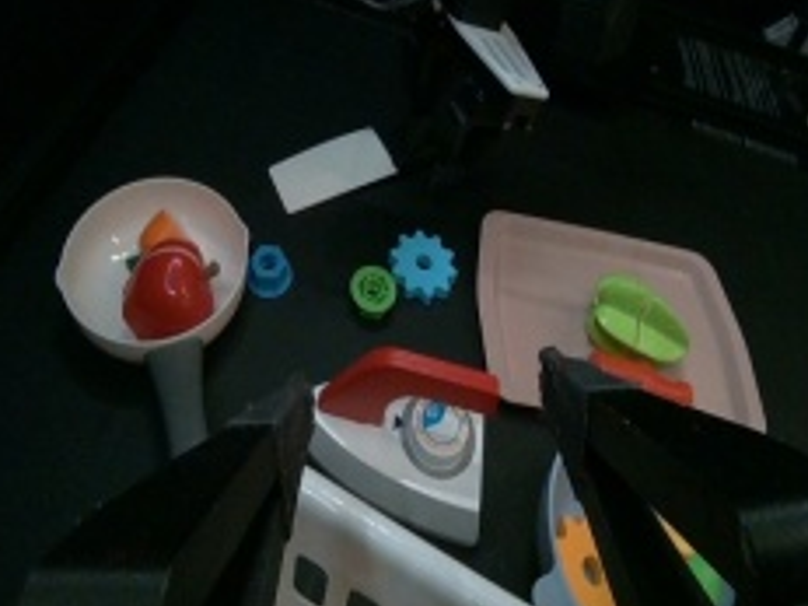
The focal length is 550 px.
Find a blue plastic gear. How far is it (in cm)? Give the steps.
Pixel: (421, 264)
Endpoints: (403, 287), (443, 247)
Apparent size = sqrt((443 - 403)^2 + (287 - 247)^2) = 57 px
Real size ≈ 4.4 cm
Distance from the camera = focal length * real size / apparent size = 550 * 4.4 / 57 = 42.5 cm
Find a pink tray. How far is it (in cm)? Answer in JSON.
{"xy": [540, 281], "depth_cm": 45.1}
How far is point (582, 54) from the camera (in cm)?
57.6
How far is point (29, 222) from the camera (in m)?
0.417
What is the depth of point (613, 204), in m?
0.520
